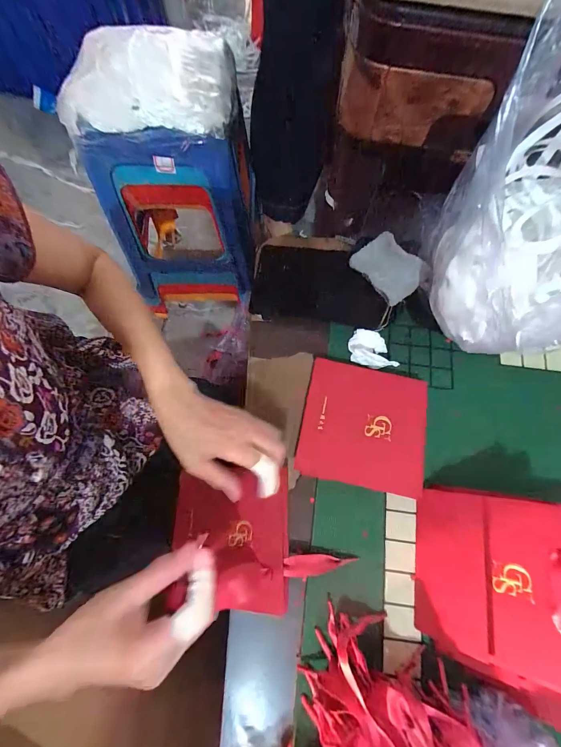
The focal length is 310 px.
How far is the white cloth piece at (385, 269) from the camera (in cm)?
37.3
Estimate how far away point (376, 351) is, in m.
0.397
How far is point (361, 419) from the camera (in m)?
0.371
